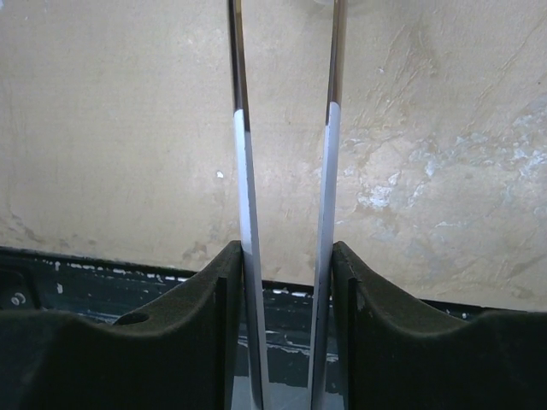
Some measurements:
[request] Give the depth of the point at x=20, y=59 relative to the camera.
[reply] 30.8 centimetres
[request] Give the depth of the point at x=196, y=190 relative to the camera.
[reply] 31.4 centimetres
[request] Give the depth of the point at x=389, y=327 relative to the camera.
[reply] 6.2 centimetres
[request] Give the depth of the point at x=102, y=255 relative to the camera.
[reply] 37.4 centimetres
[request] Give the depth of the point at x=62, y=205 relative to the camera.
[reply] 36.1 centimetres
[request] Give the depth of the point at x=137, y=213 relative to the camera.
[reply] 34.1 centimetres
